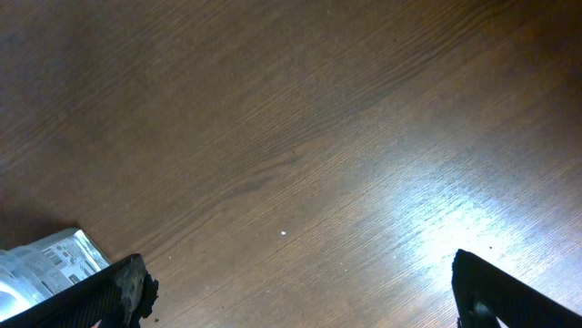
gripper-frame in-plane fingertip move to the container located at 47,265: 8.4 inches to the left, 4.6 inches down
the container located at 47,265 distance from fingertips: 10.7 inches
